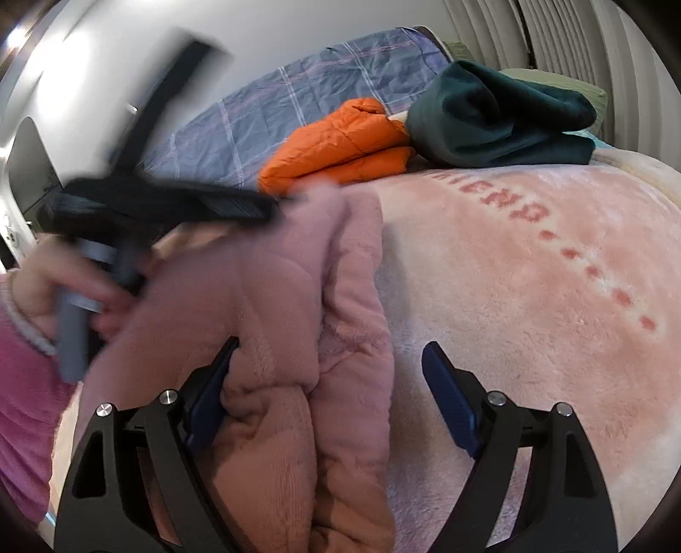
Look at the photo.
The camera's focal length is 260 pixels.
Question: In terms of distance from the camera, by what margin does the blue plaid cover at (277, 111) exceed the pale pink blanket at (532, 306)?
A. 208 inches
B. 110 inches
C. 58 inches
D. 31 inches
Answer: D

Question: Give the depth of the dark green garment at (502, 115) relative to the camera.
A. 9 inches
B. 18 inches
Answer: A

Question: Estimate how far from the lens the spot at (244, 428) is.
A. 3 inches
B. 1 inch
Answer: A

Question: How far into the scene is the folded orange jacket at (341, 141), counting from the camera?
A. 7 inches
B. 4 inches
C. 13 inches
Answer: C

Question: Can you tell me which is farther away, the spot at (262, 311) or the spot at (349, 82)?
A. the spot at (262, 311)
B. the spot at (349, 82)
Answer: B

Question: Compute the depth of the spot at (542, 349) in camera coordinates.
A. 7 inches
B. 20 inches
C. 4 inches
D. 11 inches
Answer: C

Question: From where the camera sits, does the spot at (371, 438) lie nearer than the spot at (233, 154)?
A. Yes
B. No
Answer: A

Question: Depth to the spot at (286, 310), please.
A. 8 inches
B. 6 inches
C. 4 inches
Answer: C

